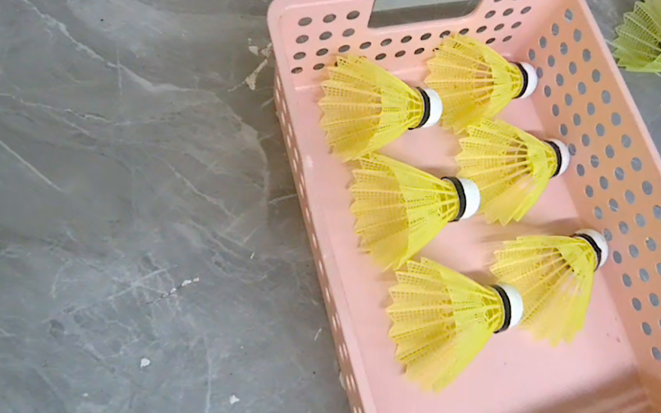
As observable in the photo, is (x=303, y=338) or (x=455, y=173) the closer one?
(x=303, y=338)

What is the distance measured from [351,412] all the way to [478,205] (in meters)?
0.139

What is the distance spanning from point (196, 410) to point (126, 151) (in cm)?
14.4

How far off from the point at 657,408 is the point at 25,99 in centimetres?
42.8

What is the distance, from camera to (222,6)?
38.0 cm

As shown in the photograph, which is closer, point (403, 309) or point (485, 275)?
point (403, 309)

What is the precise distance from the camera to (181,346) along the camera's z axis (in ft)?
1.044

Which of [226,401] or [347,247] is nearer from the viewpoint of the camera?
[226,401]

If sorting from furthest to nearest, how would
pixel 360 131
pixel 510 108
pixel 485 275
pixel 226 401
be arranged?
1. pixel 510 108
2. pixel 485 275
3. pixel 360 131
4. pixel 226 401

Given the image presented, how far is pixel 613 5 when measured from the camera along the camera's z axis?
1.480 ft

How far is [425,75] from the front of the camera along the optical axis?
0.391m

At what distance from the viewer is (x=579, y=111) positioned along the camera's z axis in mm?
358

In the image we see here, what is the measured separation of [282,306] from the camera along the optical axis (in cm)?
33.3

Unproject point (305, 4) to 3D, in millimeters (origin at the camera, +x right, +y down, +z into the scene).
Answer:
(-12, -105, 297)

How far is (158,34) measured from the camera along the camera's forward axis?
0.366m

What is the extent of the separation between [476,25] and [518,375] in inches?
8.54

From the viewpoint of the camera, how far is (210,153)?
350mm

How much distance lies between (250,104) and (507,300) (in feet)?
0.654

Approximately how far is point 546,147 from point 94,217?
0.280 m

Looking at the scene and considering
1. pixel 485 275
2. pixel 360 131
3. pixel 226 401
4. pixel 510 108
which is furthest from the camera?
pixel 510 108

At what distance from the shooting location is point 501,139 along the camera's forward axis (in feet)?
1.121

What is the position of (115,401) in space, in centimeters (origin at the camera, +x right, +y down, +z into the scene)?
(-10.6, 9.0, 30.6)

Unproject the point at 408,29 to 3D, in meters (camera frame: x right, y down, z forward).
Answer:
(0.052, -0.108, 0.343)
